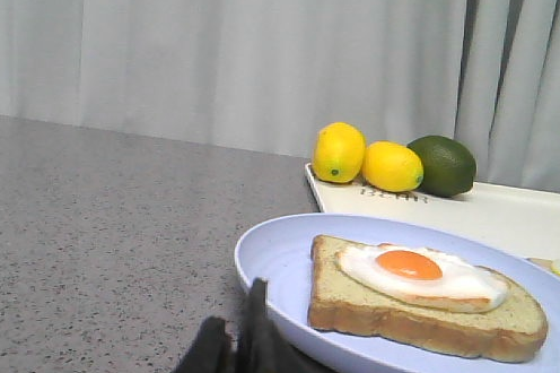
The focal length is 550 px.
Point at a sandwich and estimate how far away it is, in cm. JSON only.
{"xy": [423, 294], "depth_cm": 32.0}
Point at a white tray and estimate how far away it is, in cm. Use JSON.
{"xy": [492, 206], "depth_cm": 65.9}
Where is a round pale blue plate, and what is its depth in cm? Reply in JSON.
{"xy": [278, 257], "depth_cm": 39.3}
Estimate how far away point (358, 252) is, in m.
0.37
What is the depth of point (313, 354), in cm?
27.8
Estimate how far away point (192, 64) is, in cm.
73.8
